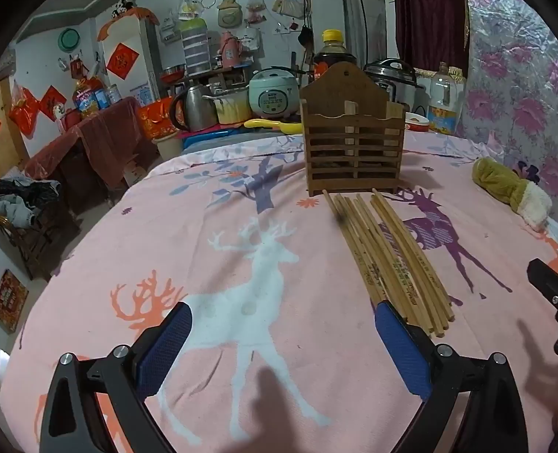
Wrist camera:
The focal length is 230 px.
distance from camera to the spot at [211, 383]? Around 12.6 cm.
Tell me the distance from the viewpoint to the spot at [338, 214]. Around 27.7 cm.
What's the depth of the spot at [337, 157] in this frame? Around 29.5 cm.
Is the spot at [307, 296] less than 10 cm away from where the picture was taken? No.
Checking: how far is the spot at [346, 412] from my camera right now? Around 10.3 cm.
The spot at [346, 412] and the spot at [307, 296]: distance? Around 10.3 cm.
